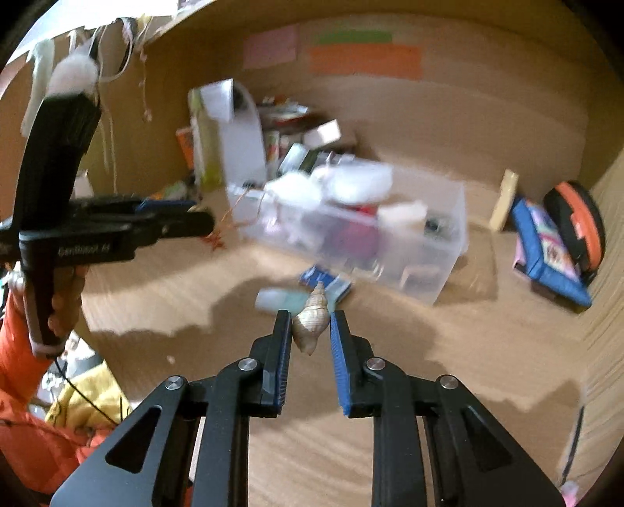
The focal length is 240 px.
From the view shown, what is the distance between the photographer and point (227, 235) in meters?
0.325

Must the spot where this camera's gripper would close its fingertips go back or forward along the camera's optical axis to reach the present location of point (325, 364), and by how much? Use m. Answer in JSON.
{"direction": "forward", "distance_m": 0.047}

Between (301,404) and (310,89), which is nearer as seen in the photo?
(301,404)

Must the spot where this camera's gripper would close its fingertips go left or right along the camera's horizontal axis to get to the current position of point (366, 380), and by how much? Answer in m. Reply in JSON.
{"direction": "right", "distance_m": 0.018}

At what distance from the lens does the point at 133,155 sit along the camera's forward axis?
361 mm

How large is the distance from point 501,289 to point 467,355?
113 millimetres

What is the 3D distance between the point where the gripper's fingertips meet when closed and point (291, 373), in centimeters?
6.8

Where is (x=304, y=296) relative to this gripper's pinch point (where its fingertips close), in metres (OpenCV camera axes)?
(-0.005, -0.002, 0.092)

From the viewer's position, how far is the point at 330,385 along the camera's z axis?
162mm

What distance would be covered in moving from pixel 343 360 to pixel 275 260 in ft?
0.680

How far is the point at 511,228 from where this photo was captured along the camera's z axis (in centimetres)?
30.9

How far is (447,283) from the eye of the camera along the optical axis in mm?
232

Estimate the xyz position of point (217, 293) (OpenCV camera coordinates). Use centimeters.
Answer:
(-9.5, 3.6, 24.1)

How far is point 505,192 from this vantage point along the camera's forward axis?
0.264m

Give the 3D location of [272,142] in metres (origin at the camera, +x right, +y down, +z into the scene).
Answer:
(-0.061, -0.203, 0.383)

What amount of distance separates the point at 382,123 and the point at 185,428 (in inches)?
18.04

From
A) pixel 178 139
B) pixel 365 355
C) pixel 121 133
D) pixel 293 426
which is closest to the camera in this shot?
pixel 365 355

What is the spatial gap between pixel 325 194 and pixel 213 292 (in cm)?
15.6

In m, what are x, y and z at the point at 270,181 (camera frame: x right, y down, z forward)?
(-0.051, -0.107, 0.318)

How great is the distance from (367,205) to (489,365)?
19.0 cm

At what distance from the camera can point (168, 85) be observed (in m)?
0.353

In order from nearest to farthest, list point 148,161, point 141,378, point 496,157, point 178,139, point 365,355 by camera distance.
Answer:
point 365,355 < point 141,378 < point 496,157 < point 148,161 < point 178,139

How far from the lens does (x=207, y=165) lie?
17.07 inches

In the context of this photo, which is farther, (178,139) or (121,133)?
(178,139)

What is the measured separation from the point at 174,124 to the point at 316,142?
0.326m

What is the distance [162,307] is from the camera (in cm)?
22.5

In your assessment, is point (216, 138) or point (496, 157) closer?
point (496, 157)
